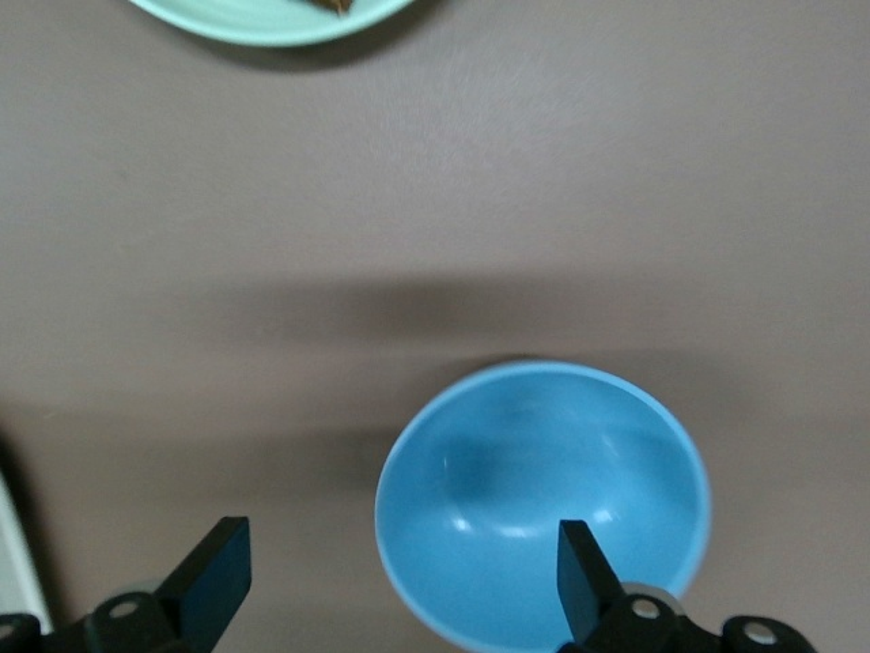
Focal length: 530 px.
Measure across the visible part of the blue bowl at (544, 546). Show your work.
True span ≈ 13.5 cm
Edge pixels: (384, 569), (688, 436)
Apparent span = sqrt((688 - 384)^2 + (569 - 436)^2) = 332 px
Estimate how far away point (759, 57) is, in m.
0.22
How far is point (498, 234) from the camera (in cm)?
24.0
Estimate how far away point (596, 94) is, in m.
0.23
